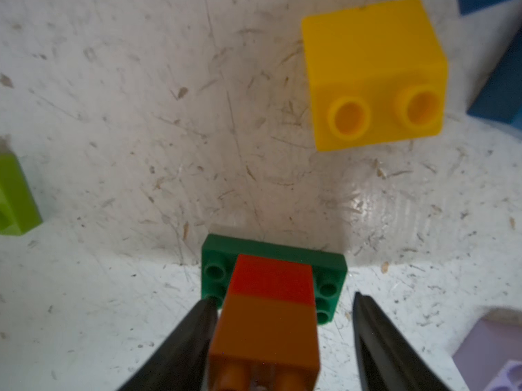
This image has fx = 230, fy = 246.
Input: Relative to the gripper, which way, left or right in the camera view, is the lilac studded plastic brick seen at (506, 360)'s sideways misalignment?
Output: Right
Input: If the lilac studded plastic brick seen at (506, 360) and the yellow brick seen at (398, 105) were both pushed leftward across the camera's view, which of the lilac studded plastic brick seen at (506, 360) or the yellow brick seen at (398, 105) would be in the lead?
Output: The yellow brick
Input: Suppose the image is rotated 180 degrees. Which of the yellow brick seen at (398, 105) or the lilac studded plastic brick seen at (506, 360) would end up nearer the bottom edge?
Output: The yellow brick
Input: If the yellow brick seen at (398, 105) were shoved to the left across the picture, would it head toward the middle or the edge?
Output: The middle
